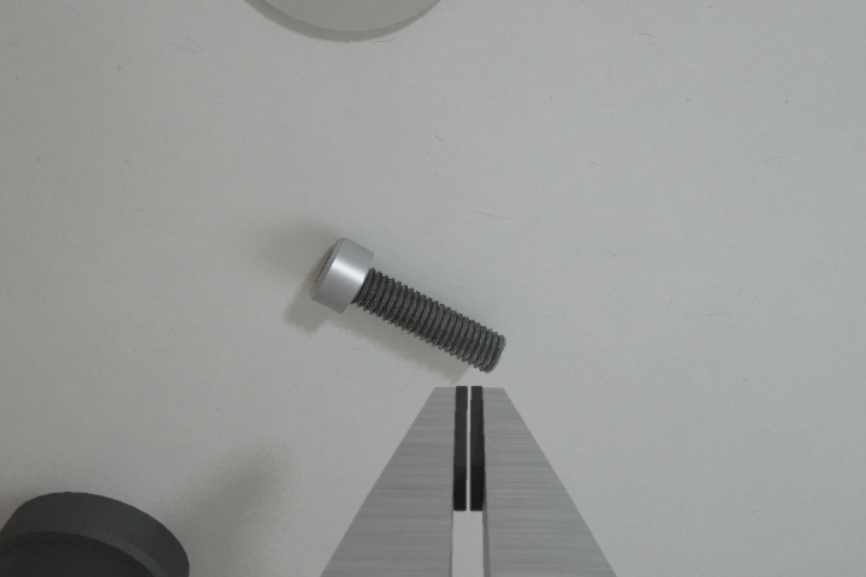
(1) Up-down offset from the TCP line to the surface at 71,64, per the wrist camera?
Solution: 0.044 m up in the wrist view.
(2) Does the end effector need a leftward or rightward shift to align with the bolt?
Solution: Left.
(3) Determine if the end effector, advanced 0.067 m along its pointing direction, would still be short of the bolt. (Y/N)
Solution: Y.
